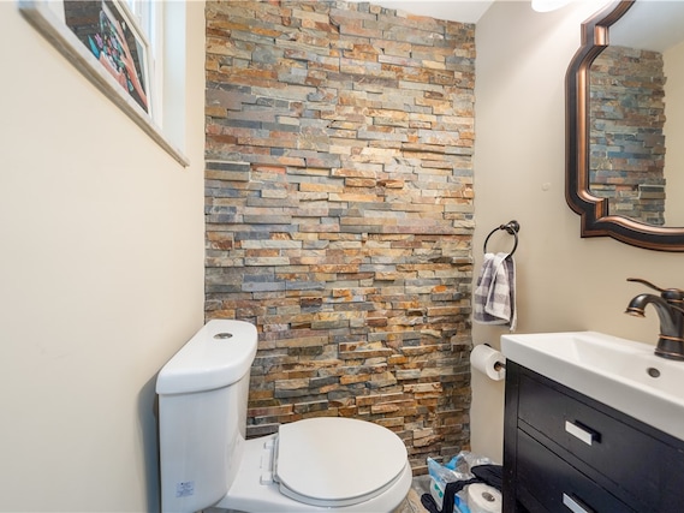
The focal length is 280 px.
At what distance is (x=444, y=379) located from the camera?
1561mm

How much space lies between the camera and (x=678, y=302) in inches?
30.6

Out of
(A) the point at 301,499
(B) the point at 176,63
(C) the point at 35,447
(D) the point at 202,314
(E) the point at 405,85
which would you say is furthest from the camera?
(E) the point at 405,85

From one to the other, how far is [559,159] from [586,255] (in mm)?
396

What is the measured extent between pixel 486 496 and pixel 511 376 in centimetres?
61

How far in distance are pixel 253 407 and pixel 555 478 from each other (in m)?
1.16

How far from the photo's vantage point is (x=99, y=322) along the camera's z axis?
0.49 meters

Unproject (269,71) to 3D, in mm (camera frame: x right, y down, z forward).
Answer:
(-354, -893, 1318)

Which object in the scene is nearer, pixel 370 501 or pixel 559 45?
pixel 370 501

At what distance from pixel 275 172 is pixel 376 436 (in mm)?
1224

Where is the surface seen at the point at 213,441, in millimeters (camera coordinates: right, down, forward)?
(-356, 508, 741)

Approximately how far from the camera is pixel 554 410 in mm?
789

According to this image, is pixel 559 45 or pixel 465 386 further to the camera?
pixel 465 386

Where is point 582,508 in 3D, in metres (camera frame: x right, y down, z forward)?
(0.58, 0.61, 0.71)

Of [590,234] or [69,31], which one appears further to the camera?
[590,234]

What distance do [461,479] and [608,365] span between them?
34.4 inches

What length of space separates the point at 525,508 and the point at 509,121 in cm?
153

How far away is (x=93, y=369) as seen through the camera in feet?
1.58

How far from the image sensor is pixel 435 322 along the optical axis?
1.55 m

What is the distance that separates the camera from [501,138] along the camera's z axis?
55.9 inches

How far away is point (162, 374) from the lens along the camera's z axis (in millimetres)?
663

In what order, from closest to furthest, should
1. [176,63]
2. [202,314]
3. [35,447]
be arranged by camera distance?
[35,447] → [176,63] → [202,314]

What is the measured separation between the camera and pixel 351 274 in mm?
1439
